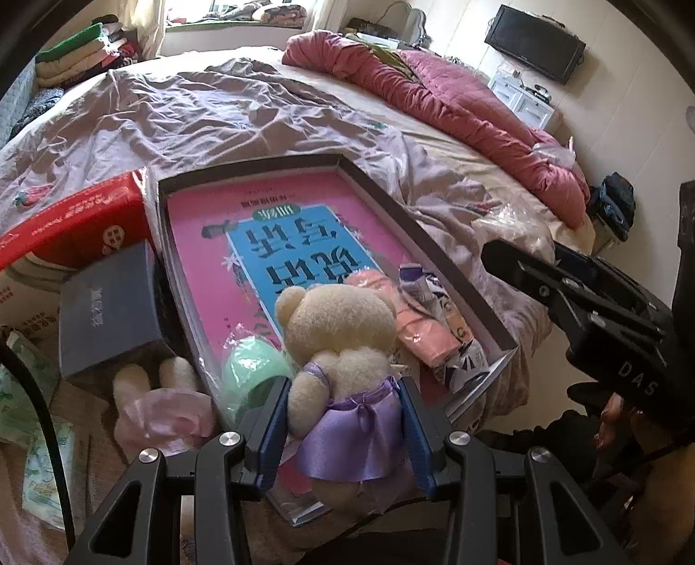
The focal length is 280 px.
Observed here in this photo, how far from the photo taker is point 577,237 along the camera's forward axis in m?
0.600

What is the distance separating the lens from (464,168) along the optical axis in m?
0.532

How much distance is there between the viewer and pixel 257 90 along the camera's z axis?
0.519 metres

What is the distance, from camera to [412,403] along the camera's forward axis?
9.4cm

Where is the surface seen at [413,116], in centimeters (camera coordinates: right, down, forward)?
(19.8, -51.4, 74.4)

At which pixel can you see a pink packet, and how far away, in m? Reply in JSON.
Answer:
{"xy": [423, 330], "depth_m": 0.188}

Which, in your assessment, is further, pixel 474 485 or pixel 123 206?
pixel 123 206

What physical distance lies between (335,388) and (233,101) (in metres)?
0.620

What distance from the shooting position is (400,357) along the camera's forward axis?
0.187 metres

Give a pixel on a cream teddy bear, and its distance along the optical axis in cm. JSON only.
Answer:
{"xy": [340, 340], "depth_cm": 11.6}

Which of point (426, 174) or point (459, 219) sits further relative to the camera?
point (426, 174)

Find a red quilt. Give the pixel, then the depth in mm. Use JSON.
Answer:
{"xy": [464, 105], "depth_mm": 675}

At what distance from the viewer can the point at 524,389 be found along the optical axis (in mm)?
281

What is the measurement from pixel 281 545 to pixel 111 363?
0.145m

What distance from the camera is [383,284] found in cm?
21.9

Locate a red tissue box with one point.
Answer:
(73,220)

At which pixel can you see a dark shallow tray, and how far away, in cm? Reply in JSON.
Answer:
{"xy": [395, 211], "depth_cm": 29.7}

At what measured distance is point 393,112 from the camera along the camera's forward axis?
72.2 cm

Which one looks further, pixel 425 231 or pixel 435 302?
pixel 425 231

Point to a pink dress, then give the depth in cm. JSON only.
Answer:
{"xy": [160, 404], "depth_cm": 10.6}

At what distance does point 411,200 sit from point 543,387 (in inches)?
34.98

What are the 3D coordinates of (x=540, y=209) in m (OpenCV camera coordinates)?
(0.465, -0.189, 0.556)

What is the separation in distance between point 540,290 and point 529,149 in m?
0.811
